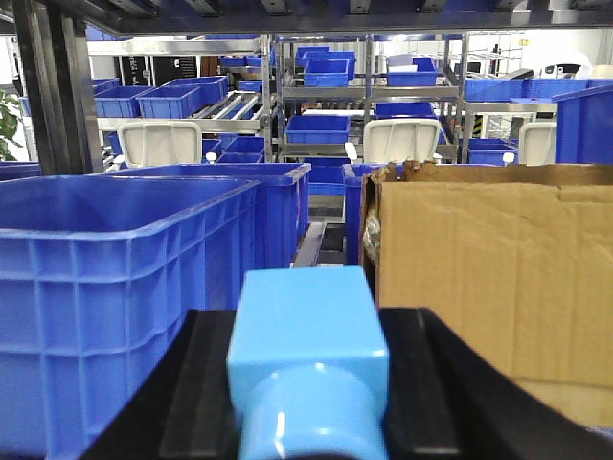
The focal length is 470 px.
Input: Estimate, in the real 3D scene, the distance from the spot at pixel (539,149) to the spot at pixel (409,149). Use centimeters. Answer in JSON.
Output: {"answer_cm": 62.6}
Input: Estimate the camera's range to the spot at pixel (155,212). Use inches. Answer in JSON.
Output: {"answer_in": 28.0}
